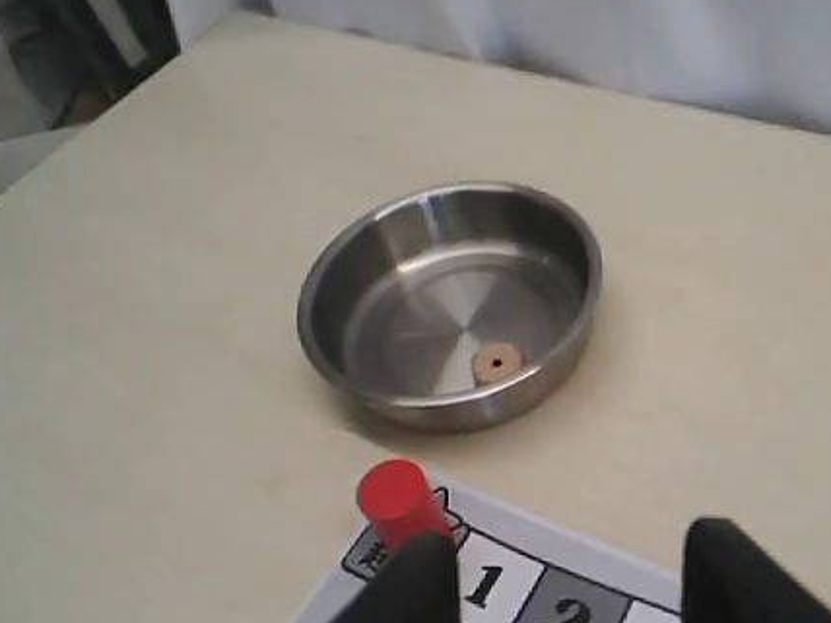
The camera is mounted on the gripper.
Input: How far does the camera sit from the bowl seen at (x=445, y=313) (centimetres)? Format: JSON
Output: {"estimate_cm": 59.4}
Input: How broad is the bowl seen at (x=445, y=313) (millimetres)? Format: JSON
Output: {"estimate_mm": 170}
